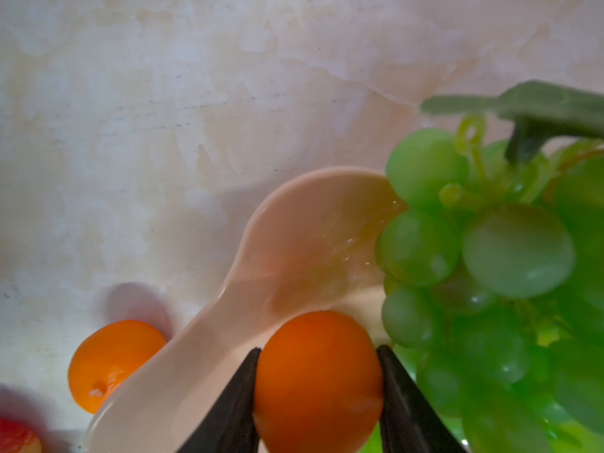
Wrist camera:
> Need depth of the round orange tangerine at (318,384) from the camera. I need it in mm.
69 millimetres
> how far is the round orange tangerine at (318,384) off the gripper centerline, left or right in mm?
Left: 1 millimetre
